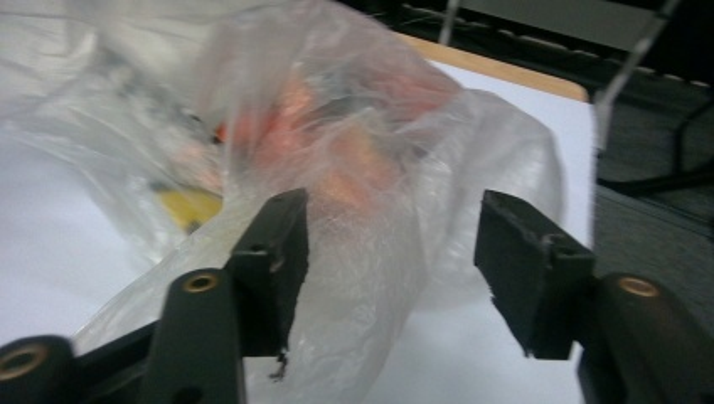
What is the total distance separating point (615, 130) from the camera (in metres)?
1.474

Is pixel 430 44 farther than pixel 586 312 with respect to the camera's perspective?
Yes

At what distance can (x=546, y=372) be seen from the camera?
0.218 m

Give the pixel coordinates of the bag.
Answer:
[371, 169]

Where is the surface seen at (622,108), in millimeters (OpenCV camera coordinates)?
(1168, -408, 1595)

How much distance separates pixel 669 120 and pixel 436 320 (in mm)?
1890

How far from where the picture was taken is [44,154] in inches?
12.06

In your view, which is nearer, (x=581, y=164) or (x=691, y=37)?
(x=581, y=164)

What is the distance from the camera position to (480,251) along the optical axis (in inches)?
3.92

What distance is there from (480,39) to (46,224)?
2.077m

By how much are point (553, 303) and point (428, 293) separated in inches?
6.89

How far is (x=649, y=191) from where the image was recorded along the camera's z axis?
1160 mm

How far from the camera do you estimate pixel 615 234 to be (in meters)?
1.105

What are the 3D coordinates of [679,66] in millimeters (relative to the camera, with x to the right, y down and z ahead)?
(1552, -649, 1749)

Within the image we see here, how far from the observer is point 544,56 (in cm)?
185.5

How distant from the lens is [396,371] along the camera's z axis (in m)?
0.211

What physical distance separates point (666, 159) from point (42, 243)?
179.5cm

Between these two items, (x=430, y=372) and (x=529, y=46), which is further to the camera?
(x=529, y=46)
